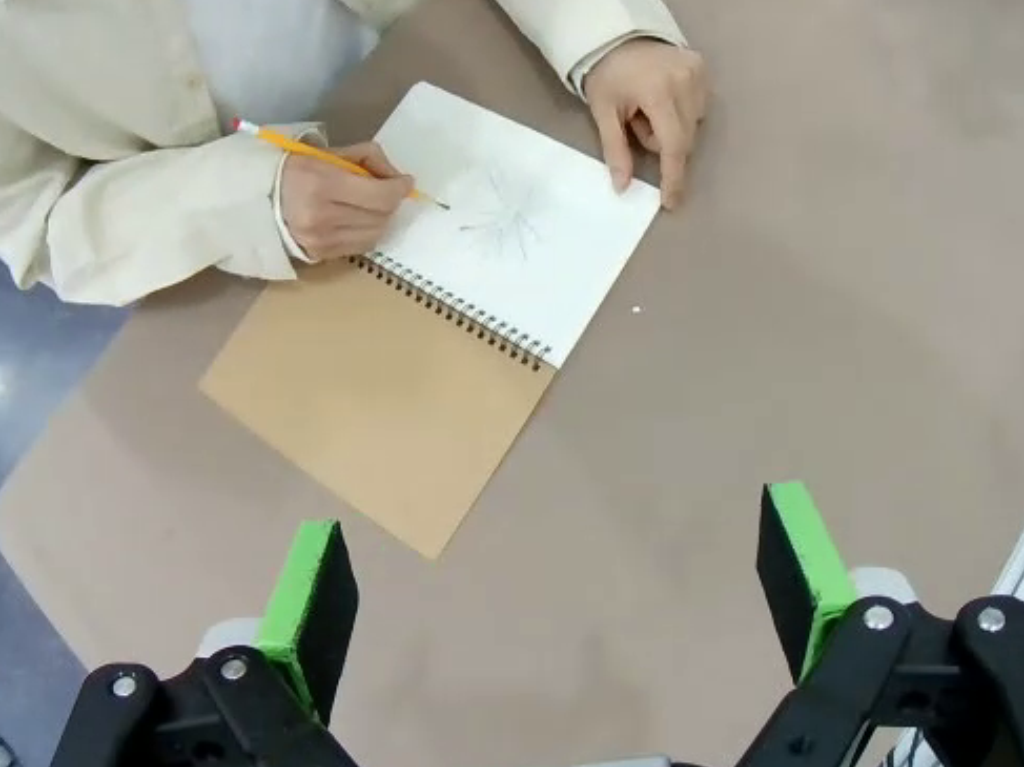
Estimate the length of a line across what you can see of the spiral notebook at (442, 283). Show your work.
Physical size ≈ 28.1 cm
Endpoints: (314, 476), (542, 135)
Size in pixels = √((542 − 314)² + (476 − 135)²) = 410 px
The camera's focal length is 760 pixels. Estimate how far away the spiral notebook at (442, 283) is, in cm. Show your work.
Depth = focal length × physical size / size in pixels = 760 × 28.1 / 410 = 52.1 cm
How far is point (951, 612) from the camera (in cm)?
37.7
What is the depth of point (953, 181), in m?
0.471
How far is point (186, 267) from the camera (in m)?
0.490
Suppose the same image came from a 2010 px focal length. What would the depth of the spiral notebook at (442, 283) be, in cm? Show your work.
Depth = focal length × physical size / size in pixels = 2010 × 28.1 / 410 = 137.8 cm
